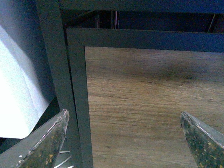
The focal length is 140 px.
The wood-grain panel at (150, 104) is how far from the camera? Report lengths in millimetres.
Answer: About 269 millimetres.
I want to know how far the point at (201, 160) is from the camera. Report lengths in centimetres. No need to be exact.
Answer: About 8 centimetres.
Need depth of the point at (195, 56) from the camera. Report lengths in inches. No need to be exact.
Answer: About 8 inches.
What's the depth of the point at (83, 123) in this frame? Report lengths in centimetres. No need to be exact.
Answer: About 31 centimetres.
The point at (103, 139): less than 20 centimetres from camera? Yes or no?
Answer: No.
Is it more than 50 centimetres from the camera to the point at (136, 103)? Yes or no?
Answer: No.
